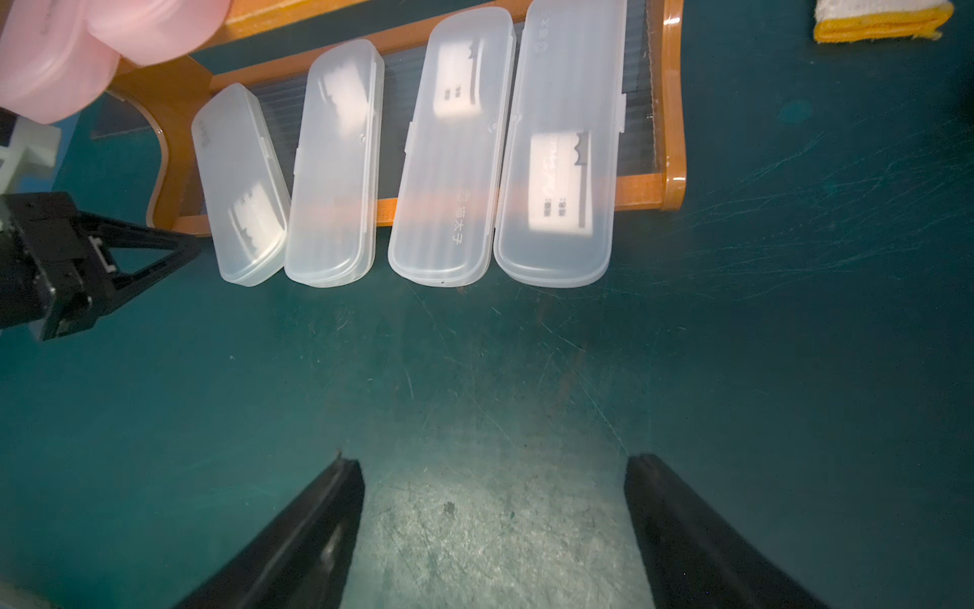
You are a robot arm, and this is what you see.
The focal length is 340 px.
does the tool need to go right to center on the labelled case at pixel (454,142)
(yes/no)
no

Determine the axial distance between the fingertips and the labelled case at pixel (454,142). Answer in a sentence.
The labelled case at pixel (454,142) is 8.9 in ahead.

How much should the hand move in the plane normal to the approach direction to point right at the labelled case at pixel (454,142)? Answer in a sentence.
In the gripper's frame, pointing the fingers straight at the labelled case at pixel (454,142) calls for a shift of 1.2 in left and 2.7 in up.

